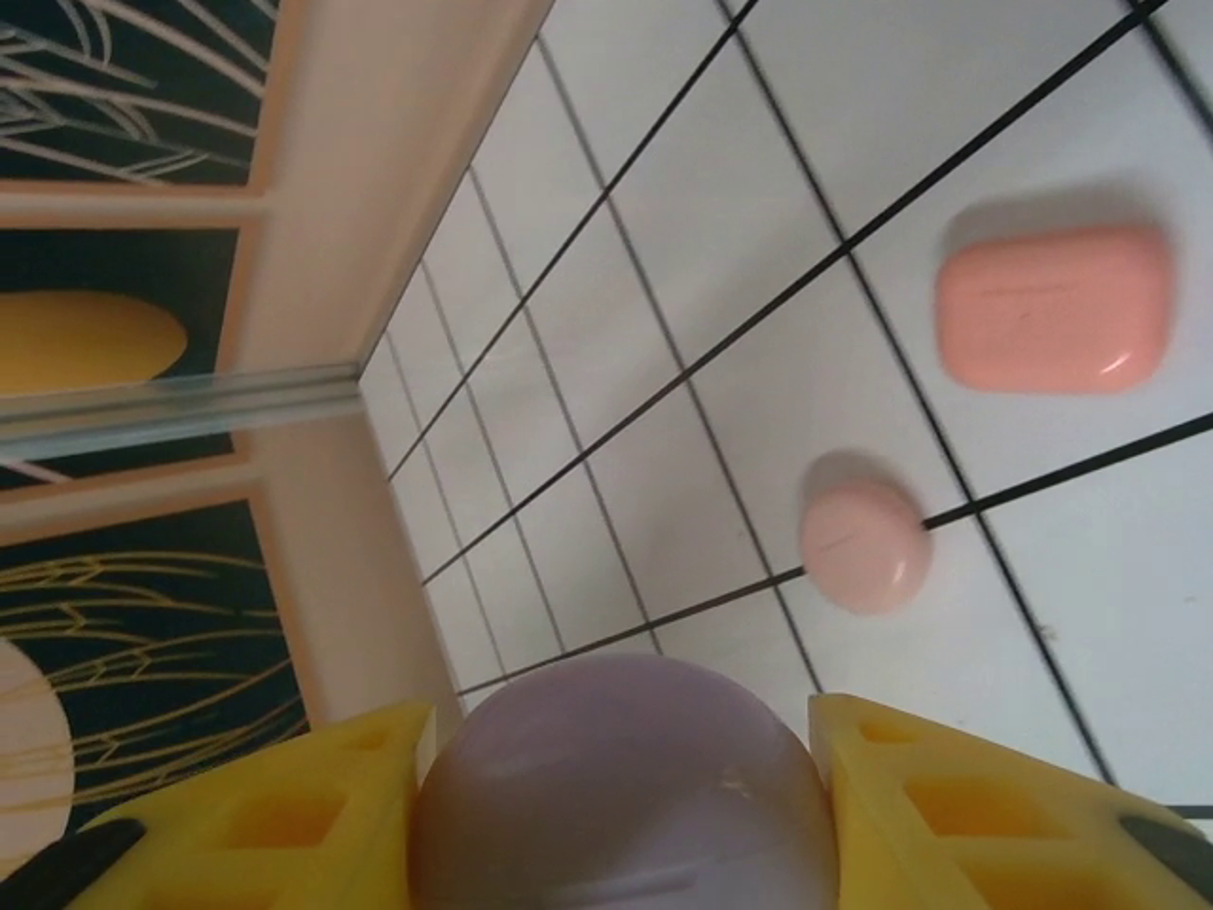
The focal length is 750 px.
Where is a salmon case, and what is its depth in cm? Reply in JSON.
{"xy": [1054, 308], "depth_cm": 19.6}
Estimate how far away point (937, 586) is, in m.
0.26
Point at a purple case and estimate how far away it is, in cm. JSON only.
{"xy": [626, 787], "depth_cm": 7.4}
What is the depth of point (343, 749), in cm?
7.7
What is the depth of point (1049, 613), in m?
0.23
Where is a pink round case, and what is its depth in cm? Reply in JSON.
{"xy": [863, 546], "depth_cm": 26.1}
